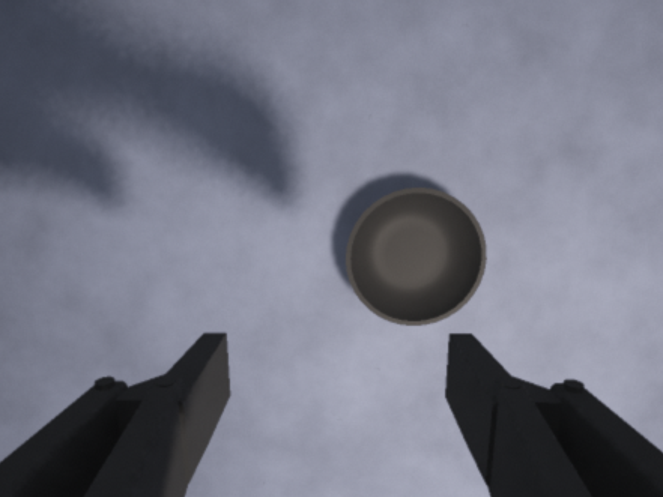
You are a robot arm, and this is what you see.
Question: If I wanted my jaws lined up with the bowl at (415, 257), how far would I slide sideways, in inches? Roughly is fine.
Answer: right by 2

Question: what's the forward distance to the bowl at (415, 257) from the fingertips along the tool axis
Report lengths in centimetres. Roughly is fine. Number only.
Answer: 15

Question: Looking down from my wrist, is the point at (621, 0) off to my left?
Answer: no

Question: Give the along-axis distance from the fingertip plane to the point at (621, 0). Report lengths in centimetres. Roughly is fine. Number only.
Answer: 16

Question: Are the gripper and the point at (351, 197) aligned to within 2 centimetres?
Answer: no

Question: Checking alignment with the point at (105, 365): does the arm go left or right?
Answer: left

